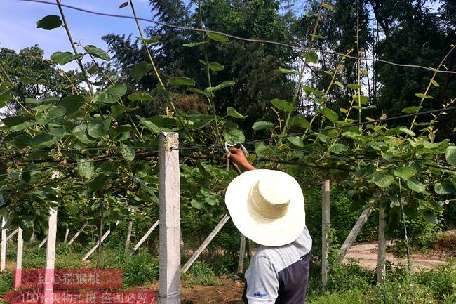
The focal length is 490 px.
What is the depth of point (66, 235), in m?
12.148
